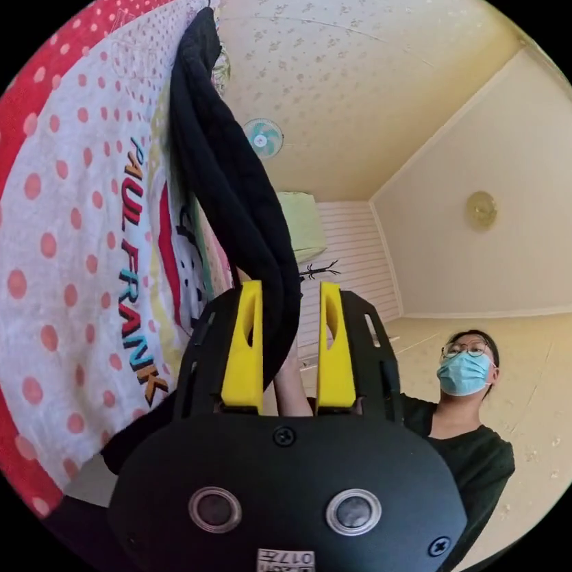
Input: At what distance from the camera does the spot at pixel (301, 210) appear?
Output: Looks like 2.32 m.
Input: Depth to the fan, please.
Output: It's roughly 1.16 m from the lens.
